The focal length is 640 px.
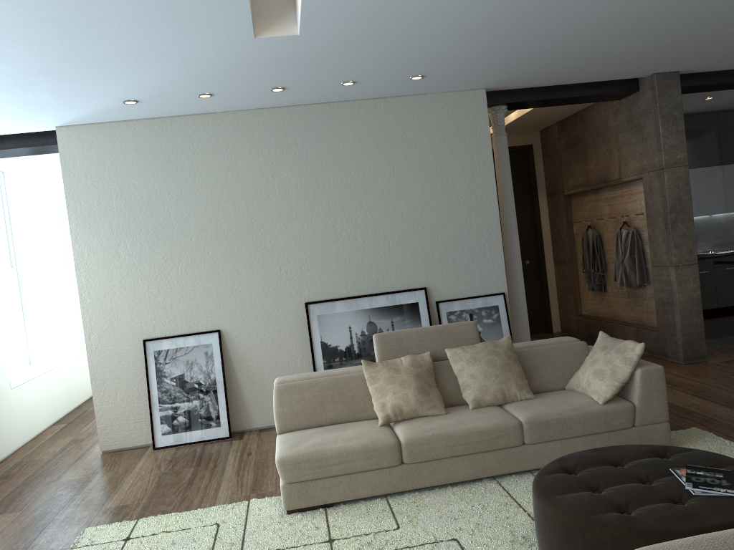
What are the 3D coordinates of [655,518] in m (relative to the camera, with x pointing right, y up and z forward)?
(1.16, -0.98, 2.55)

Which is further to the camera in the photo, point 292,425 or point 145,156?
point 145,156

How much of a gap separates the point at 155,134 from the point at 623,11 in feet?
13.2

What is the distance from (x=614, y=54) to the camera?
5531mm

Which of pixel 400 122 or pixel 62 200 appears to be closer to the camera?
pixel 400 122

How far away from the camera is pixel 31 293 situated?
7.67 m

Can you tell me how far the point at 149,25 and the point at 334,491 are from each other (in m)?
2.97

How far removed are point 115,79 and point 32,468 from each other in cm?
347

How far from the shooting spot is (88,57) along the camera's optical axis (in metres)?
4.06

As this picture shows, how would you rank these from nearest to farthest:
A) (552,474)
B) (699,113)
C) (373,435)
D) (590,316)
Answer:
(552,474), (373,435), (590,316), (699,113)

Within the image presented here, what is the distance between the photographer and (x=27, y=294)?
302 inches

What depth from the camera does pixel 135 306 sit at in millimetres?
5846

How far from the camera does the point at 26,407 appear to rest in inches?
262

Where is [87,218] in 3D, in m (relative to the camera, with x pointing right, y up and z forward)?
(-2.53, 0.52, 5.77)

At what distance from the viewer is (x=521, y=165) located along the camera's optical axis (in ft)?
30.8

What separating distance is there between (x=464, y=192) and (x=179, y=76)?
2.87 m

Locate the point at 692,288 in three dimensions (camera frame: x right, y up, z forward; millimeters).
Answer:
(3347, -144, 6544)

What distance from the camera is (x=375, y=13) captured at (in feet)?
12.8

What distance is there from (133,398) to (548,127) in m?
6.55

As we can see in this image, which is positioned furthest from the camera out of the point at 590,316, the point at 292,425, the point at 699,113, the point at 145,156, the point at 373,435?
the point at 699,113

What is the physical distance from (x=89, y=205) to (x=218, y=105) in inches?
58.4

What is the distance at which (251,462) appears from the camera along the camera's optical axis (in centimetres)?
503

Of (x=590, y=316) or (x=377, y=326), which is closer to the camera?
(x=377, y=326)
